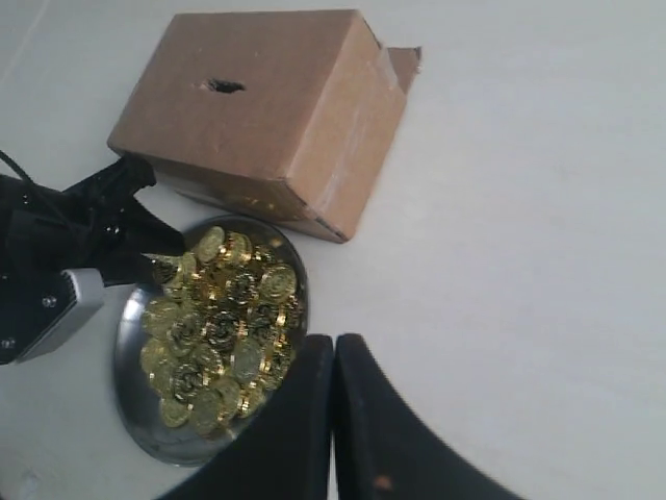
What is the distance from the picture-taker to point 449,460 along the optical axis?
70 millimetres

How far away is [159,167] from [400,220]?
19.9 centimetres

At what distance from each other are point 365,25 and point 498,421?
280 mm

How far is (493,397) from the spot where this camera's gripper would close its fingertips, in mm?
239

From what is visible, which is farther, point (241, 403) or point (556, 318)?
point (241, 403)

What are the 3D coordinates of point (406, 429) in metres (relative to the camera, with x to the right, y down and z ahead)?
(0.011, 0.030, 0.078)

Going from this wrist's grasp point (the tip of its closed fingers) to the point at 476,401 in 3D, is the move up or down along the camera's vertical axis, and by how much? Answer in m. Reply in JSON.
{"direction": "down", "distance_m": 0.077}

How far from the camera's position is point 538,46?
41.3 cm

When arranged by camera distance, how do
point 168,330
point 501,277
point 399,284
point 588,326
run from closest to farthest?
1. point 588,326
2. point 501,277
3. point 399,284
4. point 168,330

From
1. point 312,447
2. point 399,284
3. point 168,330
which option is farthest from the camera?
point 168,330

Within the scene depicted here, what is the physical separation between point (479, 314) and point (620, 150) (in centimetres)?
14.6

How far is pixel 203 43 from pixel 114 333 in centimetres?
28.4

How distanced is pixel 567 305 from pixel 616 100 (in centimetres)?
15.4

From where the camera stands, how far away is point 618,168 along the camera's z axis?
1.138 feet

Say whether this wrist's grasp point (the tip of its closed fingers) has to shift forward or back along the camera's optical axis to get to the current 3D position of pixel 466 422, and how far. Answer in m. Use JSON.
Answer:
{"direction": "forward", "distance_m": 0.205}

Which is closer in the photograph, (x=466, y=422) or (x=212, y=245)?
(x=466, y=422)

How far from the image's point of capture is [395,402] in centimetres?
8.7

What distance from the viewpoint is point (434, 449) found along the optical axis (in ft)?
0.238

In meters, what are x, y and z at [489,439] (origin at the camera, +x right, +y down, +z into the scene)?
(0.096, 0.127, 0.316)

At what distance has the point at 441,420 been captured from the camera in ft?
1.091

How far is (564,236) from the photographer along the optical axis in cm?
34.4

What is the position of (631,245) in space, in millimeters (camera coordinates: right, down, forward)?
(187, 9, 324)

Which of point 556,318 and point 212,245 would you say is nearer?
point 556,318

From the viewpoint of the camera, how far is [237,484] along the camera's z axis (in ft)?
0.204

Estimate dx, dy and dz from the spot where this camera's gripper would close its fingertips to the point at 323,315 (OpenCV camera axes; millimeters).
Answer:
(-6, 35, 283)

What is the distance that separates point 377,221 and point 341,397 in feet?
1.068

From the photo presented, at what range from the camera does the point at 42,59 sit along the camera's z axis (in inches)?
31.58
